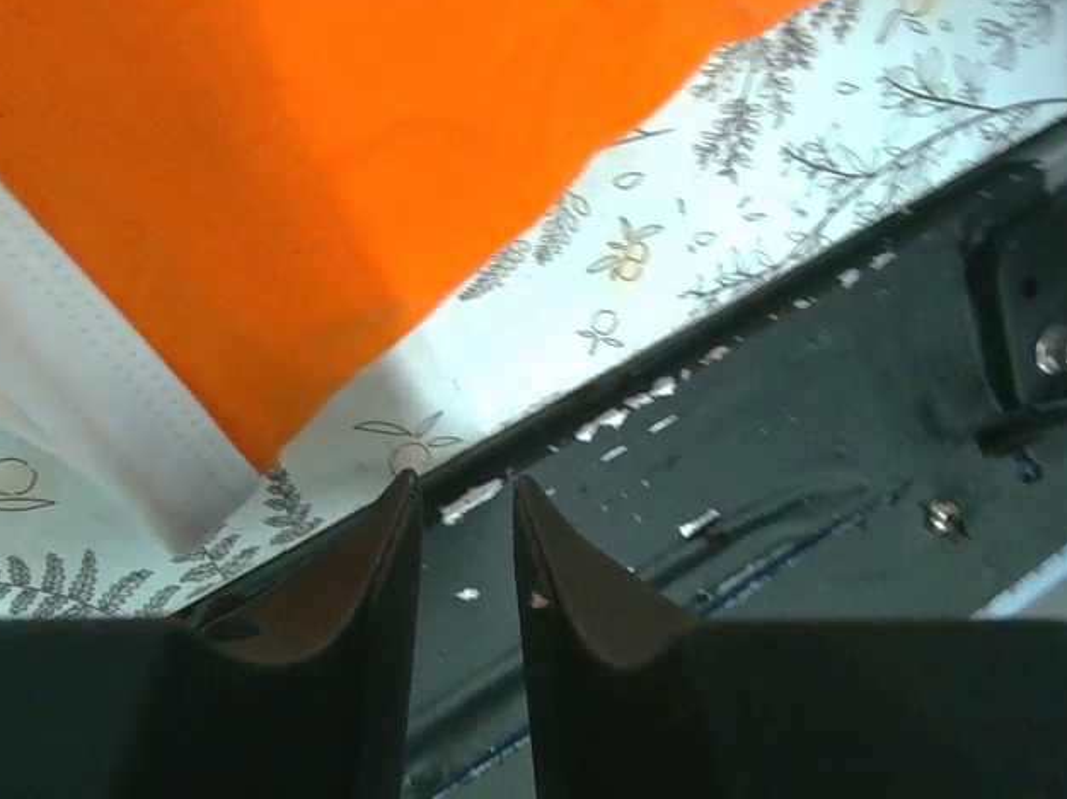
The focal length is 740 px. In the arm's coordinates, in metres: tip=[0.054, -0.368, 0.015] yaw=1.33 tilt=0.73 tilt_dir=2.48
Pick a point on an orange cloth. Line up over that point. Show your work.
Orange cloth: pixel (278, 147)
Going straight down, the gripper lands at: (456, 476)
Gap right in the picture ≈ -0.035 m
Gap up in the picture ≈ 0.063 m
Picture right, in the arm's axes = (cos(yaw), sin(yaw)) = (cos(1.33), sin(1.33)) = (0.238, 0.971)
Picture up, in the arm's axes = (-sin(yaw), cos(yaw)) = (-0.971, 0.238)
Move = gap right × picture right + gap up × picture up = -0.035 × (0.238, 0.971) + 0.063 × (-0.971, 0.238) = (-0.070, -0.019) m
Goal = tip + move = (0.054, -0.368) + (-0.070, -0.019) = (-0.016, -0.387) m
Length of the move = √((-0.070)² + (-0.019)²) = 0.073 m
Lined up already (within 0.02 m)? 0.073 ≥ 0.02, so no
